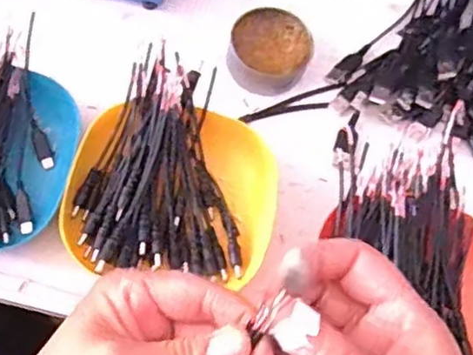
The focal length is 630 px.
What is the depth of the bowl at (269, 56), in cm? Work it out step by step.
Edges: (269, 7), (269, 96)
Actual size: about 6.9 cm
Apparent size = 96 - 7 = 89 px
Distance from the camera = focal length * actual size / apparent size = 630 * 6.9 / 89 = 48.8 cm
